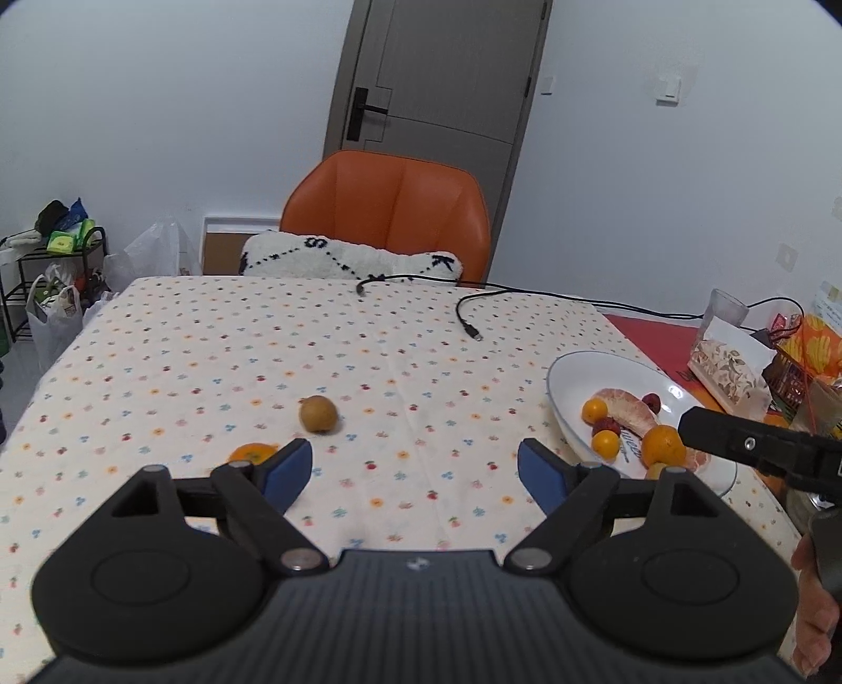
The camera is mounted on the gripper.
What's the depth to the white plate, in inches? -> Approx. 14.3 inches.
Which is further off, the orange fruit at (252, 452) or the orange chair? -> The orange chair.
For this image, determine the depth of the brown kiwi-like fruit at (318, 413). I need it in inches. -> Approx. 10.4 inches.
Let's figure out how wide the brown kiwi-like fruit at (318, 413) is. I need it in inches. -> Approx. 1.1 inches.
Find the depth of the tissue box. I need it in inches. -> Approx. 17.0 inches.
